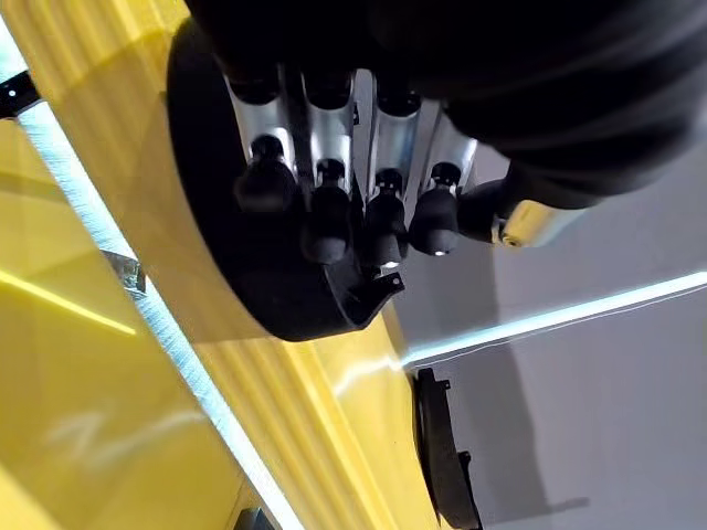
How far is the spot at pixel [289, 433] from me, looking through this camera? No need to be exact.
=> 205 millimetres
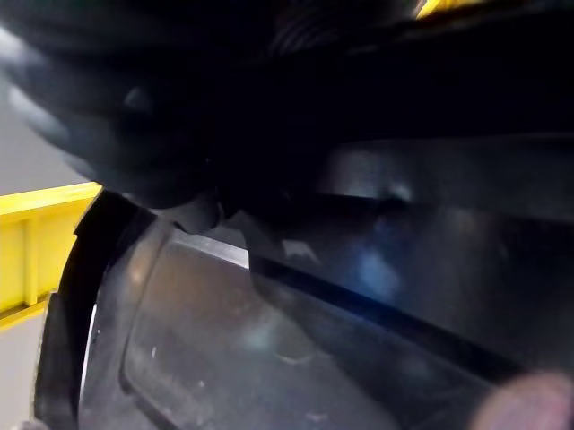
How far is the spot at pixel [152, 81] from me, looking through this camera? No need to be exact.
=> 59 millimetres
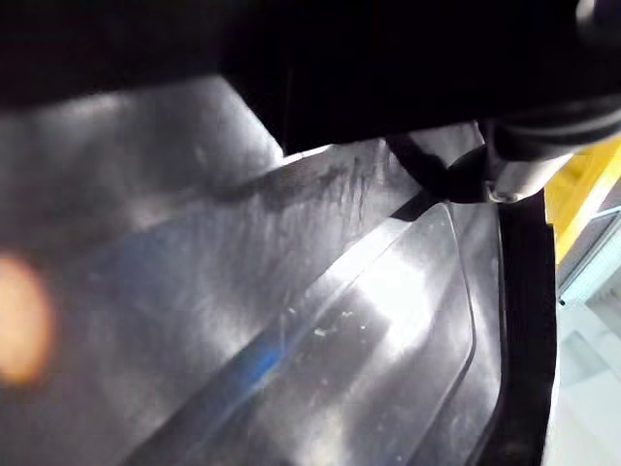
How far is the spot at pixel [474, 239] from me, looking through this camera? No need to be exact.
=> 147 millimetres
